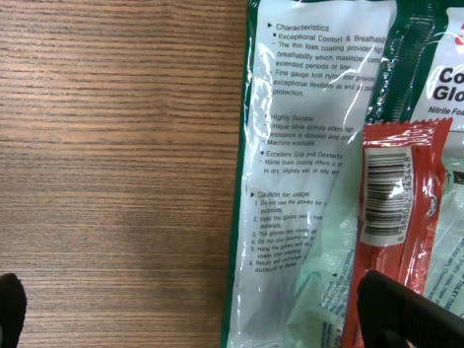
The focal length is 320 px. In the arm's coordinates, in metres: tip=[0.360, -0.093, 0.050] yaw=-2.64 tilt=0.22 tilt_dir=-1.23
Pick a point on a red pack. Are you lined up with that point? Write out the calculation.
Red pack: pixel (404, 169)
Where the gripper would land: (186, 218)
Error right in the image ≈ 0.067 m
Error up in the image ≈ 0.035 m
Image right, in the arm's axes = (cos(yaw), sin(yaw)) = (cos(-2.64), sin(-2.64)) = (-0.877, -0.481)
Image up, in the arm's axes = (-sin(yaw), cos(yaw)) = (0.481, -0.877)
Move = error right · image right + error up · image up = 0.067 · (-0.877, -0.481) + 0.035 · (0.481, -0.877) = (-0.042, -0.063) m
Target = tip + move = (0.360, -0.093) + (-0.042, -0.063) = (0.318, -0.156) m
Distance to move = √((-0.042)² + (-0.063)²) = 0.076 m
Lined up (within 0.02 m)? 0.076 ≥ 0.02, so no
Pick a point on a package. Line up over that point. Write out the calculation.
Package: pixel (316, 39)
Where the gripper would land: (186, 218)
Error right in the image ≈ 0.050 m
Error up in the image ≈ 0.079 m
Image right, in the arm's axes = (cos(yaw), sin(yaw)) = (cos(-2.64), sin(-2.64)) = (-0.877, -0.481)
Image up, in the arm's axes = (-sin(yaw), cos(yaw)) = (0.481, -0.877)
Move = error right · image right + error up · image up = 0.050 · (-0.877, -0.481) + 0.079 · (0.481, -0.877) = (-0.006, -0.093) m
Target = tip + move = (0.360, -0.093) + (-0.006, -0.093) = (0.354, -0.186) m
Distance to move = √((-0.006)² + (-0.093)²) = 0.093 m
Lined up before moving (within 0.02 m)? 0.093 ≥ 0.02, so no
